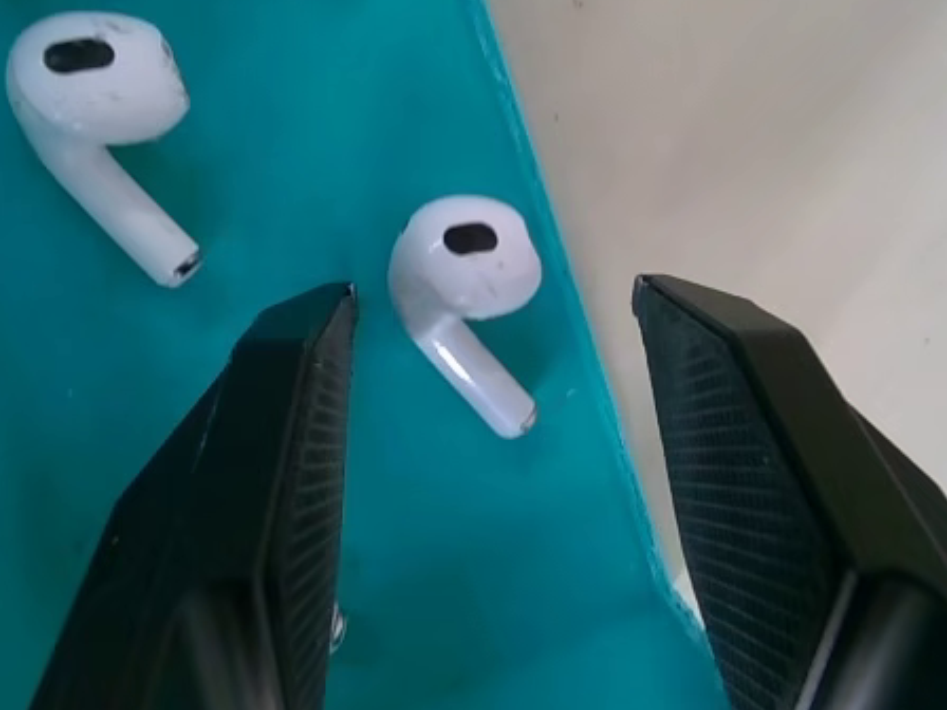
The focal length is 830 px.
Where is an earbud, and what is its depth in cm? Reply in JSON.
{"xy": [466, 267], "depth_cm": 11.0}
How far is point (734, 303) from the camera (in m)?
0.09
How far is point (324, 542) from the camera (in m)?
0.07
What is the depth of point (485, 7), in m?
0.12
